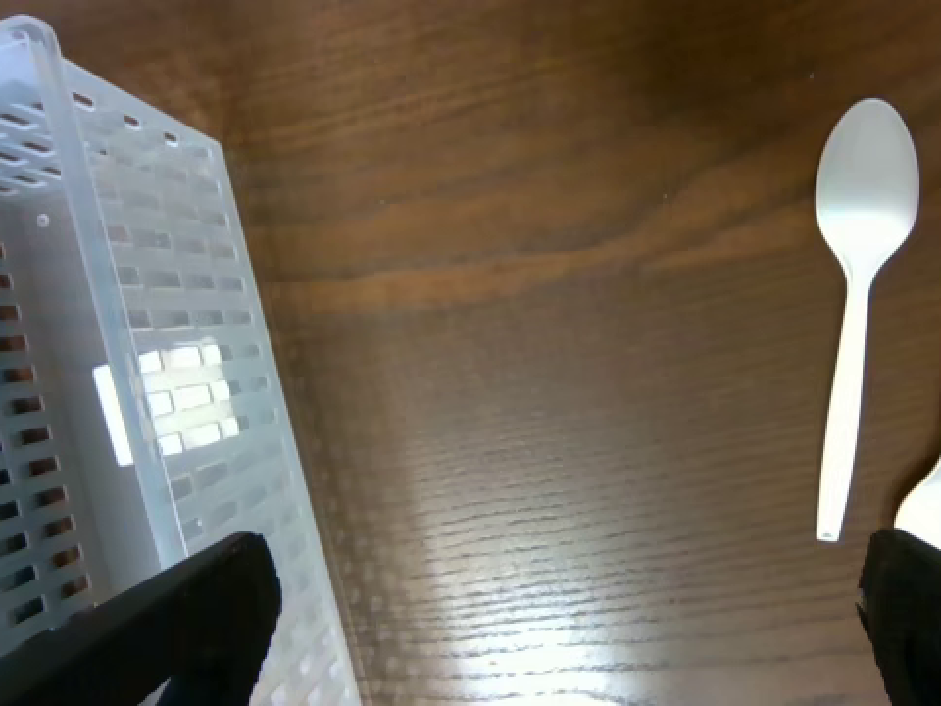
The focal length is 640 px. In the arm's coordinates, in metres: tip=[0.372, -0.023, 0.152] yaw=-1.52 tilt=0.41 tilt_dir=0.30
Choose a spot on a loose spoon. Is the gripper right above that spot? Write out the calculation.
Loose spoon: pixel (861, 218)
Spot straight below the gripper: (602, 424)
Error right in the image ≈ 0.096 m
Error up in the image ≈ 0.079 m
Image right, in the arm's axes = (cos(yaw), sin(yaw)) = (cos(-1.52), sin(-1.52)) = (0.051, -0.999)
Image up, in the arm's axes = (-sin(yaw), cos(yaw)) = (0.999, 0.051)
Move = error right × image right + error up × image up = 0.096 × (0.051, -0.999) + 0.079 × (0.999, 0.051) = (0.084, -0.092) m
New position = tip + move = (0.372, -0.023) + (0.084, -0.092) = (0.456, -0.115) m
Distance to move = √(0.084² + (-0.092)²) = 0.125 m
Lined up (within 0.02 m)? 0.125 ≥ 0.02, so no
